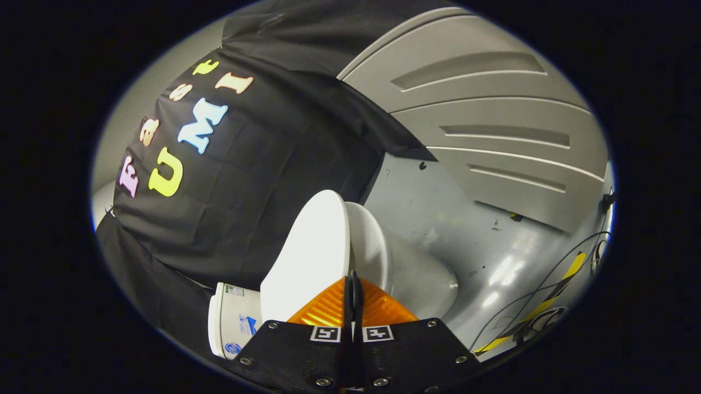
Does the camera see the ribbed grey panel located at x=493, y=126 at a greater distance than the floor located at x=482, y=257?
A. Yes
B. No
B. No
Does pixel x=314, y=107 appear deeper in the image than pixel x=448, y=181?
A. Yes
B. No
A. Yes
Please report the distance between the lens and pixel x=294, y=215.
A. 42.1 inches
B. 22.9 inches
A. 42.1 inches
Which has the larger distance to the camera, pixel x=229, y=180 or pixel x=447, y=241?
A. pixel x=229, y=180
B. pixel x=447, y=241
A. pixel x=229, y=180
What's the camera depth reading for pixel x=281, y=198?
A. 83.5 inches
B. 40.1 inches
B. 40.1 inches
